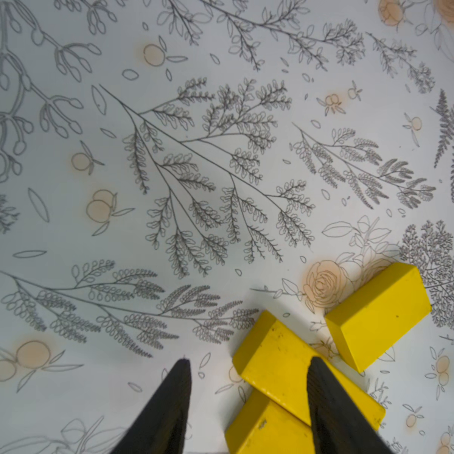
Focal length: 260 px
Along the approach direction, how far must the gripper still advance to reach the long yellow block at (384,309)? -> 5 centimetres.
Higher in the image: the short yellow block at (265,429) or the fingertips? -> The fingertips.
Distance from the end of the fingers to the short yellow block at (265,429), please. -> 5 centimetres.
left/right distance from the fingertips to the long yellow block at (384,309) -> Right by 8 centimetres.
